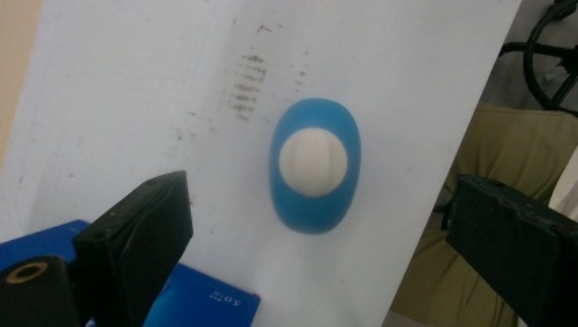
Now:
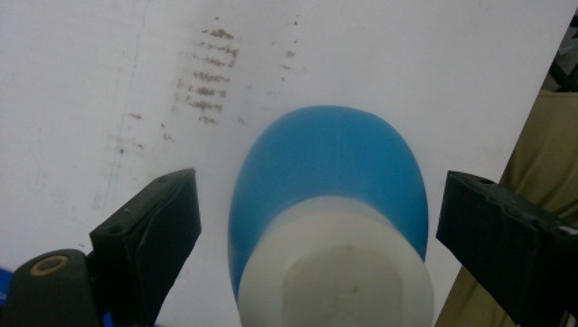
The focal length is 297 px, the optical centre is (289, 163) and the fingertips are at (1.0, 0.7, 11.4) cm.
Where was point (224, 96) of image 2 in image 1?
[255, 101]
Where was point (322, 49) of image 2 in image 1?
[325, 71]
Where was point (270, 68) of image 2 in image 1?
[288, 83]
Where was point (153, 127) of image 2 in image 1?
[203, 121]
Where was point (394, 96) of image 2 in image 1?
[374, 104]
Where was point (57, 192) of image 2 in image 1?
[131, 166]
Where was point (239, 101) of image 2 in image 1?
[265, 105]
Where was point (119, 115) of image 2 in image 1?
[179, 112]
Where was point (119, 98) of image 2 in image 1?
[180, 101]
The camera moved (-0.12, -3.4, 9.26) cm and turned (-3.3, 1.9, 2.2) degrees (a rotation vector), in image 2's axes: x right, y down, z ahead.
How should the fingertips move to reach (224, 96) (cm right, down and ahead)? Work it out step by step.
Same point in image 1: (255, 101)
Lens distortion: small
Corrected for the turn = (255, 101) rotated by (3.3, -1.9, -2.2) degrees = (242, 84)
Shift in x = 242 - 224 = 18 px
Pixels from centre = 242 - 289 = -47 px
Depth = (focal length · move right - pixels from centre · move ahead) / shift = (297 · (-0.12) - (-47) · 9.26) / 18 = (-35.64 - (-435.22)) / 18 = 399.58 / 18 = 22.2 cm
Right of the camera = (x - centre x) · depth / focal length = (224 - 289) · 22.2 / 297 = -4.9 cm
Down from the camera = (y - centre y) · depth / focal length = (96 - 163) · 22.2 / 297 = -5.0 cm
From the fingertips = (right, down, depth) - fingertips = (-4.9, -5.0, 22.2) - (1.0, 0.7, 11.4) = (-5.9, -5.7, 10.8) cm
Between the fingers? no
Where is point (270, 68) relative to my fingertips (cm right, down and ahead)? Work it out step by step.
Same point in image 1: (288, 83)
Lens distortion: small
Corrected for the turn = (288, 83) rotated by (3.3, -1.9, -2.2) degrees = (275, 65)
Shift in x = 275 - 270 = 5 px, too small to triangulate
Depth ≈ 22.7 cm
Right of the camera = (x - centre x) · depth / focal length = (270 - 289) · 22.7 / 297 = -1.5 cm
Down from the camera = (y - centre y) · depth / focal length = (68 - 163) · 22.7 / 297 = -7.3 cm
From the fingertips = (right, down, depth) - fingertips = (-1.5, -7.3, 22.7) - (1.0, 0.7, 11.4) = (-2.5, -8.0, 11.3) cm
Between the fingers? no
